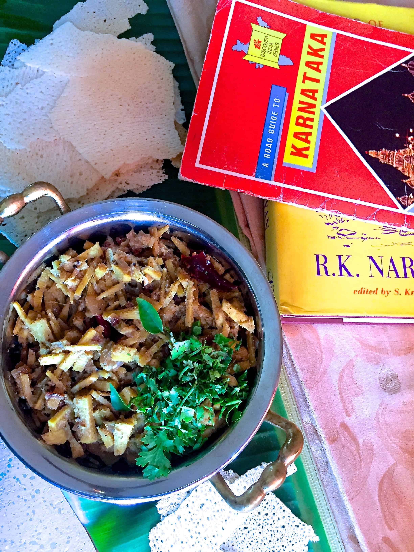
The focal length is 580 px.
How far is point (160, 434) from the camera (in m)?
0.330
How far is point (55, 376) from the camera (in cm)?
33.8
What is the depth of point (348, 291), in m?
0.432
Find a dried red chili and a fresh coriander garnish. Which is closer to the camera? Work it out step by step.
Dried red chili: at (206, 271), depth ~ 36.6 cm
Fresh coriander garnish: at (186, 399), depth ~ 32.6 cm
Depths: 32.6 < 36.6
Closer to the camera: fresh coriander garnish
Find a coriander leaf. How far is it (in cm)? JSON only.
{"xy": [153, 462], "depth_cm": 32.8}
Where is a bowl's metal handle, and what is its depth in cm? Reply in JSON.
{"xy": [269, 471], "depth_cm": 34.3}
